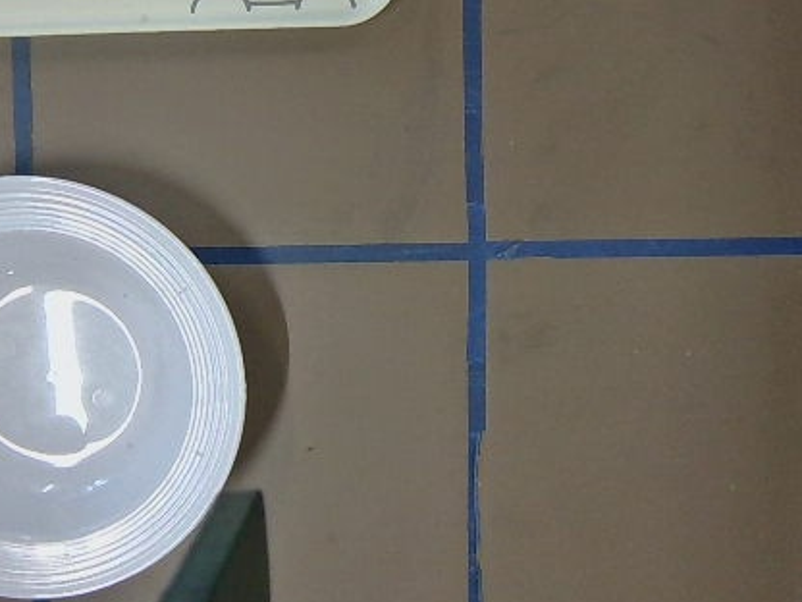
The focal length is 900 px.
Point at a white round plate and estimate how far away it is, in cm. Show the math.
Position in the image: (45, 367)
Opposite edges: (45, 178), (45, 597)
Size in pixels = 597 - 178 = 419 px
Actual size ≈ 22.2 cm
Distance from the camera = focal length * actual size / size in pixels = 900 * 22.2 / 419 = 47.7 cm
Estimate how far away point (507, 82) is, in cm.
49.2
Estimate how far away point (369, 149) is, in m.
0.492
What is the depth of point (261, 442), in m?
0.502
